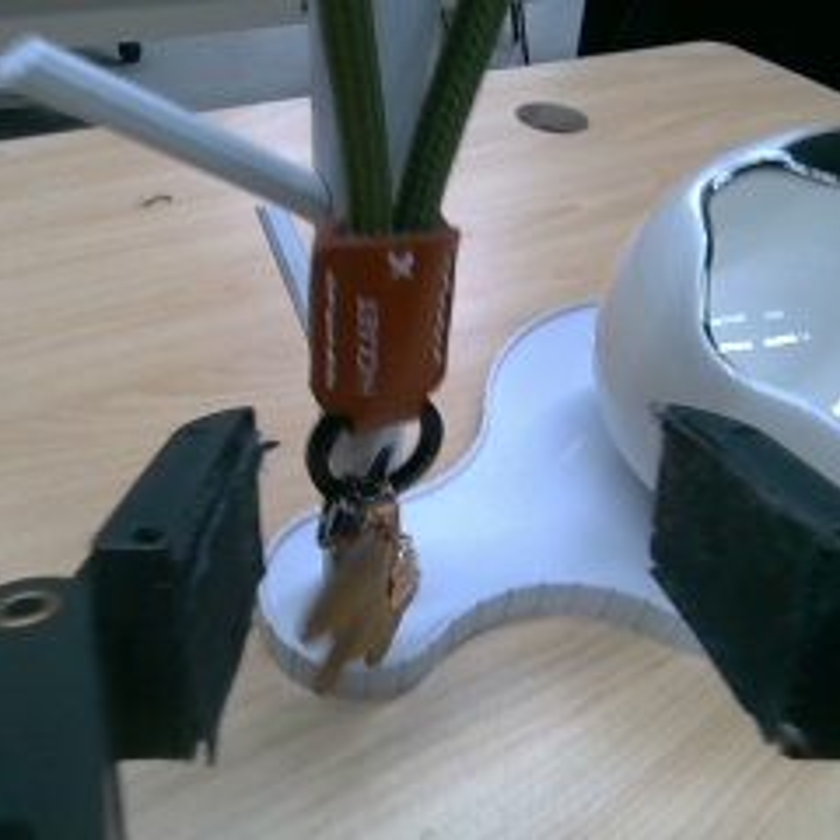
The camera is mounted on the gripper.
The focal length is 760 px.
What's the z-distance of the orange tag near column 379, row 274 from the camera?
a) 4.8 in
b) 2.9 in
a) 4.8 in
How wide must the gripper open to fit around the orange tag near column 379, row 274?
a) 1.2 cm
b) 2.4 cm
b) 2.4 cm
